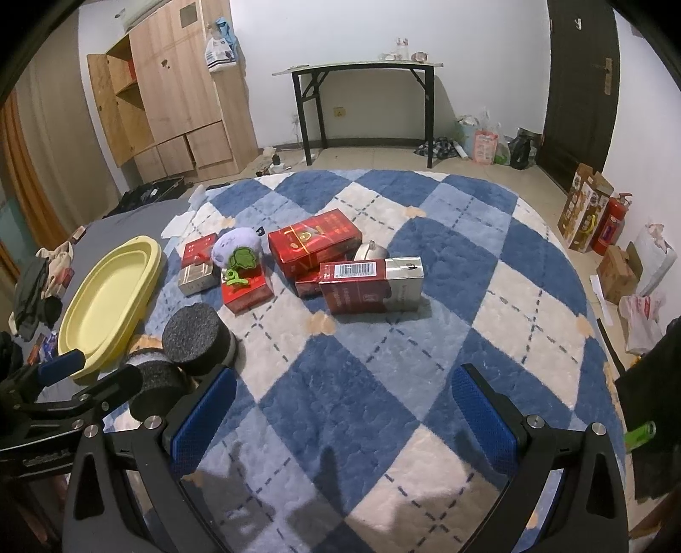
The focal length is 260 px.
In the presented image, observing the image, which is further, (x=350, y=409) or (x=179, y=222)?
(x=179, y=222)

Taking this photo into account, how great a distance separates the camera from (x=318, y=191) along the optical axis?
44.4 cm

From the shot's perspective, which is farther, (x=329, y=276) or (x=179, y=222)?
(x=179, y=222)

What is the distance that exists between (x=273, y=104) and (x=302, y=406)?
2282mm

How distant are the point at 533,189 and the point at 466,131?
63.0cm

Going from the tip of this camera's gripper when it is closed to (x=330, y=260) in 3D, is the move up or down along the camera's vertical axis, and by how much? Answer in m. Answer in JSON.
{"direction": "up", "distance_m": 0.074}

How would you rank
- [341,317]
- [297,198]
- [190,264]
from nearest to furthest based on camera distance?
[341,317] < [190,264] < [297,198]

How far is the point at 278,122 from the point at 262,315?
2.17 m

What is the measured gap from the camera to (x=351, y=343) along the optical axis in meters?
0.26

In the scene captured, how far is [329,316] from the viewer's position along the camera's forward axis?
281 millimetres

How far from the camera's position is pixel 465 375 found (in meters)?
0.10

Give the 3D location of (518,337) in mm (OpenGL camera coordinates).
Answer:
(173, -43, -221)

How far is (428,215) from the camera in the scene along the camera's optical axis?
14.18 inches

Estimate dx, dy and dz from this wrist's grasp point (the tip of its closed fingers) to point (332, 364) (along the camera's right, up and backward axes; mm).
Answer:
(-12, -30, -117)

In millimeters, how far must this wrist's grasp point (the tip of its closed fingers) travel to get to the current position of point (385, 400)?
110

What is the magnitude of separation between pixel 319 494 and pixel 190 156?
231.4 cm

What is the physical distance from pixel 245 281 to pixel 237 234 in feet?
0.22

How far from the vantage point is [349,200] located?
41.1 cm

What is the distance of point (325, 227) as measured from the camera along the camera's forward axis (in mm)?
306

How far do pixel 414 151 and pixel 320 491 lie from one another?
6.865ft

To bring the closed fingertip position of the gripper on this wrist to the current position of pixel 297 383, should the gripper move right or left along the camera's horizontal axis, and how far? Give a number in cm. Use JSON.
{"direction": "left", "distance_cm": 4.5}

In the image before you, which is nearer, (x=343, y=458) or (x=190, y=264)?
(x=343, y=458)

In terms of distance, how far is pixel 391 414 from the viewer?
209 mm

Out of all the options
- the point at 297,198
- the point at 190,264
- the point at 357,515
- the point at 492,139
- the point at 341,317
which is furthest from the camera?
the point at 492,139

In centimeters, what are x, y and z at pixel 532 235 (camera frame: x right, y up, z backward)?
(26.8, 8.4, -30.3)

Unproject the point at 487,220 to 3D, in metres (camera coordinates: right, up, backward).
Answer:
(0.208, 0.107, -0.335)

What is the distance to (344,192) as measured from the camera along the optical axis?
16.78 inches
